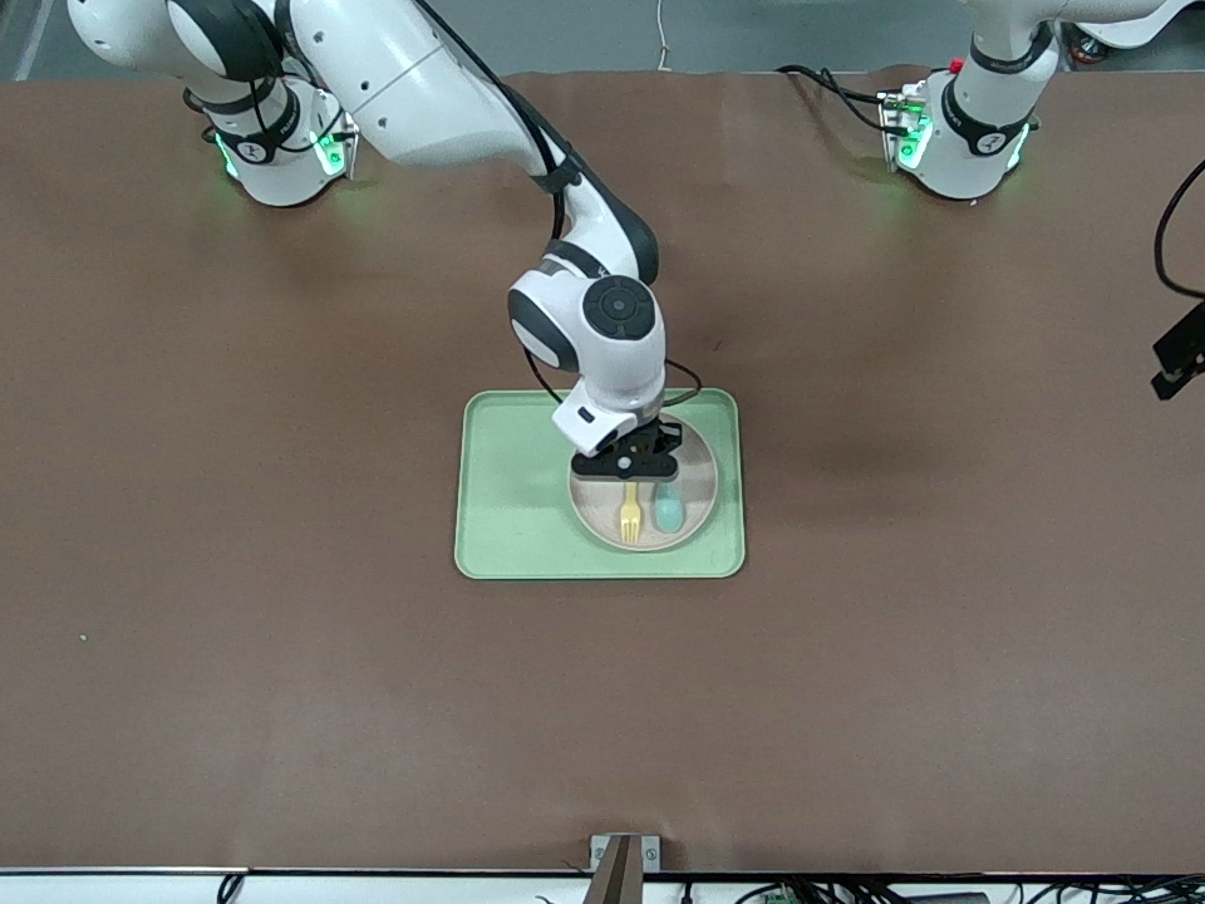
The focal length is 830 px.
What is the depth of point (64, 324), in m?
1.236
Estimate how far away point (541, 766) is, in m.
1.007
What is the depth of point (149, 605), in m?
1.085
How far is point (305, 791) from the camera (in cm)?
100.0
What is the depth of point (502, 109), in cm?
76.6
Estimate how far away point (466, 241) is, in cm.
127.9
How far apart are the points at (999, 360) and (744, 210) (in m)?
0.441
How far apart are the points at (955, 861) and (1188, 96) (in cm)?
125.1
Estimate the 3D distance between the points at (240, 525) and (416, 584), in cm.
26.0
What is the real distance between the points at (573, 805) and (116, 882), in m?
0.549
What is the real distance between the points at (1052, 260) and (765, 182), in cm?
44.8
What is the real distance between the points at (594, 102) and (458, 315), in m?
0.437
